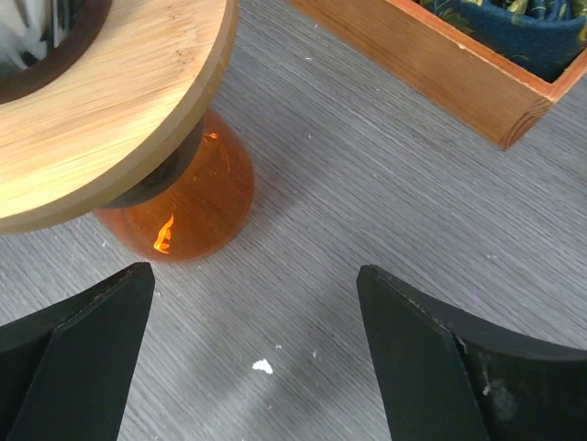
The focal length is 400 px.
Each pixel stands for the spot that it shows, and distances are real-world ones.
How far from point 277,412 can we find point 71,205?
15.4cm

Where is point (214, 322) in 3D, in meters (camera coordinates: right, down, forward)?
(-0.043, 0.055, 0.210)

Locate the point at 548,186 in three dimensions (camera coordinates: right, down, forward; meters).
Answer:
(0.133, -0.017, 0.219)

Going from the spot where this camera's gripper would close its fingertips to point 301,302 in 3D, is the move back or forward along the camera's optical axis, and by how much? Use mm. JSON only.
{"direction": "forward", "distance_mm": 62}

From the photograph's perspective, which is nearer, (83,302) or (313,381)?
(83,302)

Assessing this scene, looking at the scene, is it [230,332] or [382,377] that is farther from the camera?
[230,332]

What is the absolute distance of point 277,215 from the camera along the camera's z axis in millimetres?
224

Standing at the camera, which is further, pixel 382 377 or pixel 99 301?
pixel 382 377

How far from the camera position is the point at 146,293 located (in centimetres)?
14.1

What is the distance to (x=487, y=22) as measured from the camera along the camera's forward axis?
179 millimetres

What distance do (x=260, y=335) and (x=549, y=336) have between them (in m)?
0.140

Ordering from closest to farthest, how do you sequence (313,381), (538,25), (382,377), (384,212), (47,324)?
(47,324) → (382,377) → (538,25) → (313,381) → (384,212)

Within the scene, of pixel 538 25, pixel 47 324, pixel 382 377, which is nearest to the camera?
pixel 47 324

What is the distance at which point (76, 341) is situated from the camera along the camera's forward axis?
0.281ft

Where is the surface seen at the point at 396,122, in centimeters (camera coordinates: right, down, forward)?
(5.9, -5.6, 23.5)

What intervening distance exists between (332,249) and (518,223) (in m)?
0.096

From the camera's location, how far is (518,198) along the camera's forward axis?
8.58 inches

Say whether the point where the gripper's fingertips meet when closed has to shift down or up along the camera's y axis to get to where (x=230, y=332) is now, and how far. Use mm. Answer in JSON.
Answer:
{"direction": "down", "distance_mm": 39}

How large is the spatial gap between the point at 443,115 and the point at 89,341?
0.215m

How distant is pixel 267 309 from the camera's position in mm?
210

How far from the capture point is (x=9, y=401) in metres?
0.062

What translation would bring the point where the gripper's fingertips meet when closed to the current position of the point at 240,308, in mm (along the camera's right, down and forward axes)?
(-13, 27, 63)

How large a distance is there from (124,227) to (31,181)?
0.137 metres

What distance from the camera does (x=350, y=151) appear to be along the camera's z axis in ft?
0.761

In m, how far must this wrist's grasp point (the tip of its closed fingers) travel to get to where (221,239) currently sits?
0.075

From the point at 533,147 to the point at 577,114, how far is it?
31mm

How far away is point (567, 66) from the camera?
188 millimetres
